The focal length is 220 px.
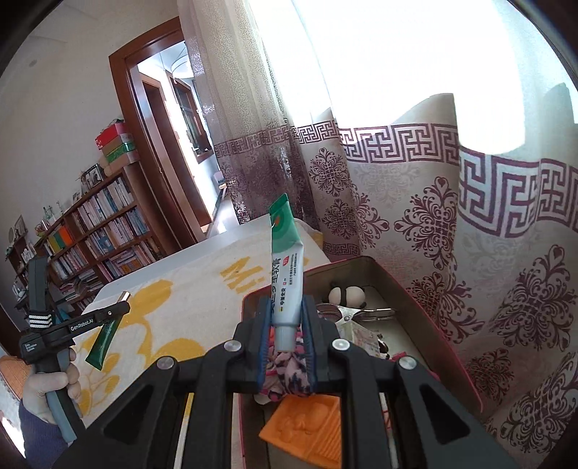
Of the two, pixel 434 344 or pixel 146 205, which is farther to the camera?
pixel 146 205

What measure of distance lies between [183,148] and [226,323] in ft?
8.980

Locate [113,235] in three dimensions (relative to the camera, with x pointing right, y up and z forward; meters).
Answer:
(-1.348, 0.086, 1.360)

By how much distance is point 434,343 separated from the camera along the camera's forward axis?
15.2cm

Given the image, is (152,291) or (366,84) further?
(152,291)

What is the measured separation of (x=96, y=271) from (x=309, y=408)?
2.137m

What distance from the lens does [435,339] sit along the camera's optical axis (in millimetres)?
151

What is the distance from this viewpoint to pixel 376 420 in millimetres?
41

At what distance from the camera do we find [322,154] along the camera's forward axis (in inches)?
21.56

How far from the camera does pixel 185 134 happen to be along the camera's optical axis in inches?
102.43

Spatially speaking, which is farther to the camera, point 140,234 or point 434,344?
point 140,234

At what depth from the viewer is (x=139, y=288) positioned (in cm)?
52.9

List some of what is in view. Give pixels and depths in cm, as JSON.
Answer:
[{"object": "white-and-green toothpaste tube", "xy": [285, 267], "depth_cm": 13.3}]

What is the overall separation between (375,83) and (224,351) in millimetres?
305

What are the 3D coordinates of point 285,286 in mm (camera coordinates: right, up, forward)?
(1, -23, 124)

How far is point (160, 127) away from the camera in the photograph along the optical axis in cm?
199.4

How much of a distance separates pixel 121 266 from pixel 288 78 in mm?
1821

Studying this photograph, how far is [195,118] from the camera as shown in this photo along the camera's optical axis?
328.8 cm
